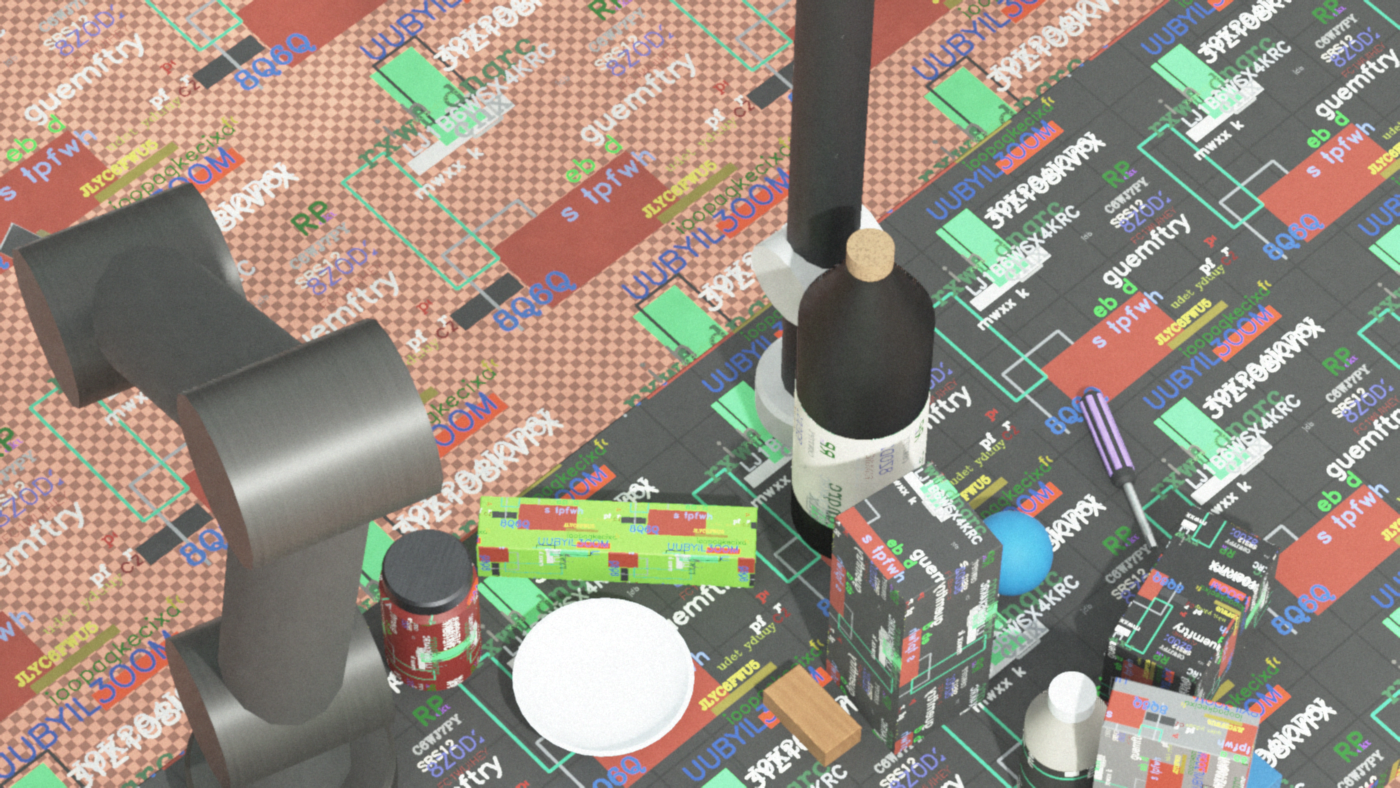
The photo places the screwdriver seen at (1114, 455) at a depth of 11.3 ft.
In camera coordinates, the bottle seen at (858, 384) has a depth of 10.6 ft.
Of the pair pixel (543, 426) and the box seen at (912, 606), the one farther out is pixel (543, 426).
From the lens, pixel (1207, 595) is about 10.8 ft away.
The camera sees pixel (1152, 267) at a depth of 11.6 ft.
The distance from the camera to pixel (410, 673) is 10.9 ft.
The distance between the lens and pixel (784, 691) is 10.9 ft.
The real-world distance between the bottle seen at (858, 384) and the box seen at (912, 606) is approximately 0.5 ft.
